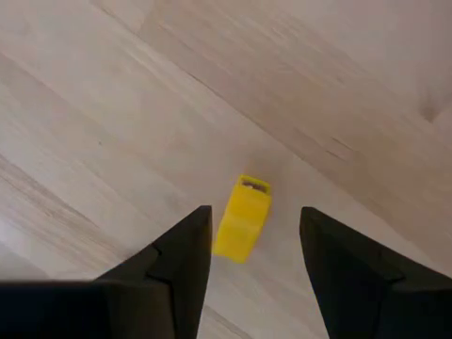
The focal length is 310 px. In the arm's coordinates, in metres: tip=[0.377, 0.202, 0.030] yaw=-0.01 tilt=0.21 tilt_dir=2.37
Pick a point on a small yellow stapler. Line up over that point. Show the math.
Small yellow stapler: at (242, 218)
Where the gripper would land: (263, 204)
Error right in the image ≈ -0.009 m
Error up in the image ≈ -0.006 m
Image right, in the arm's axes = (cos(yaw), sin(yaw)) = (cos(-0.01), sin(-0.01)) = (1.000, -0.010)
Image up, in the arm's axes = (-sin(yaw), cos(yaw)) = (0.010, 1.000)
Move = error right × image right + error up × image up = -0.009 × (1.000, -0.010) + (-0.006) × (0.010, 1.000) = (-0.009, -0.006) m
New position = tip + move = (0.377, 0.202) + (-0.009, -0.006) = (0.368, 0.196) m
Distance to move = √((-0.009)² + (-0.006)²) = 0.011 m
Lined up before the move (within 0.02 m)? 0.011 < 0.02, so yes
